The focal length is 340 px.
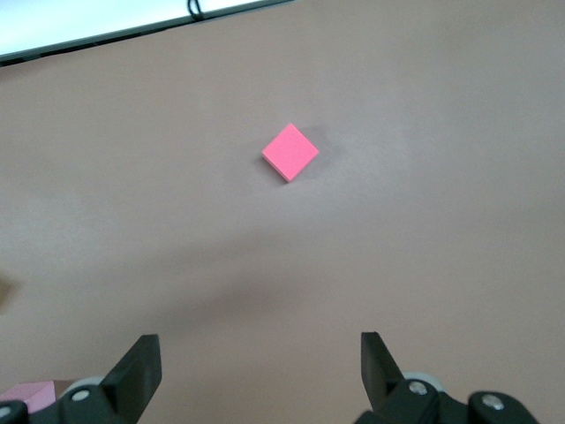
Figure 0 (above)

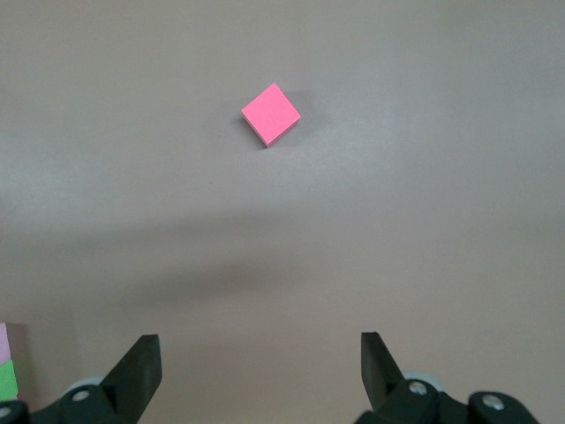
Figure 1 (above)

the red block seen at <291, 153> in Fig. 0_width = 63 mm
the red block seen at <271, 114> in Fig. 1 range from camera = 471 mm
